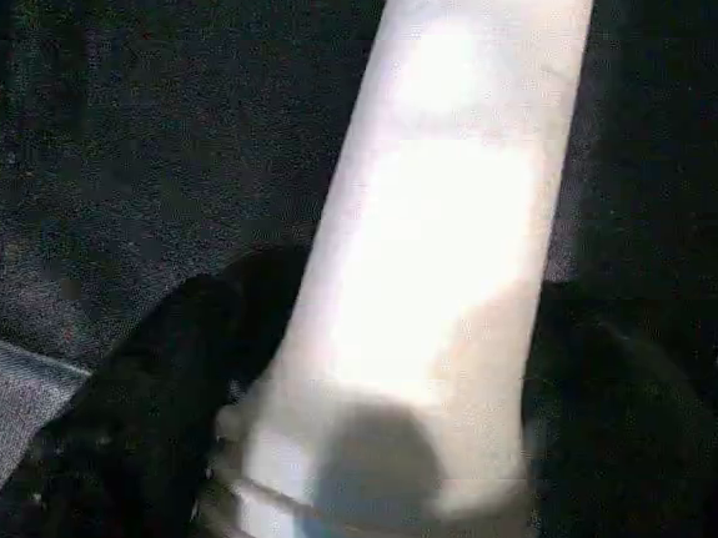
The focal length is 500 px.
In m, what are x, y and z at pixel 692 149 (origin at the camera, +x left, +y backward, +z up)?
(-0.077, -0.113, 0.028)

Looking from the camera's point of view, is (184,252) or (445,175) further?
(184,252)

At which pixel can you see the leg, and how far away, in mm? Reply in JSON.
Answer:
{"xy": [448, 211], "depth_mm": 71}

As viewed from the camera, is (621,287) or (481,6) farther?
(621,287)

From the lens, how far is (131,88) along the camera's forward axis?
0.123 metres

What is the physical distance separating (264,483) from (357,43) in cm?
10.3

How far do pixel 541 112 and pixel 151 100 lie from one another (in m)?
0.095

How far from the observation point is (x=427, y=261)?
7.0cm

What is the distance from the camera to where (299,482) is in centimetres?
6.5

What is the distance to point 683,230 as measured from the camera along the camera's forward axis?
112 millimetres

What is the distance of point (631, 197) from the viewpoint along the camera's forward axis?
11.2 centimetres

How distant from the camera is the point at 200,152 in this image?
12.3 centimetres

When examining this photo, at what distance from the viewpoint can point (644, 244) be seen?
0.366 ft

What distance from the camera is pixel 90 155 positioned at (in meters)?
0.123

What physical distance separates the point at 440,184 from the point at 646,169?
6.9cm

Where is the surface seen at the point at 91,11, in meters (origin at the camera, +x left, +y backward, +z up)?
(0.067, -0.123, 0.065)

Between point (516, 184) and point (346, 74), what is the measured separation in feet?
0.219
